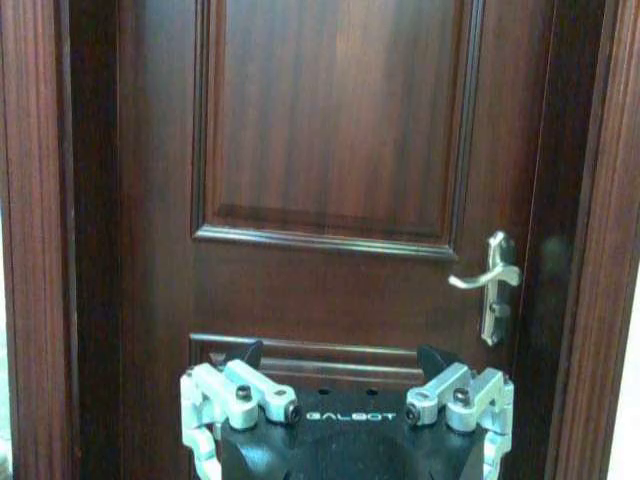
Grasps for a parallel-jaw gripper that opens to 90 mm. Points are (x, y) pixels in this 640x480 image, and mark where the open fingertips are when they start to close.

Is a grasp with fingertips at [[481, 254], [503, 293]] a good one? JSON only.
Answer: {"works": true}

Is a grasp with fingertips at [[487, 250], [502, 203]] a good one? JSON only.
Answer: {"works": false, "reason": "misses"}

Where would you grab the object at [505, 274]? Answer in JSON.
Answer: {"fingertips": [[476, 293], [477, 252]]}

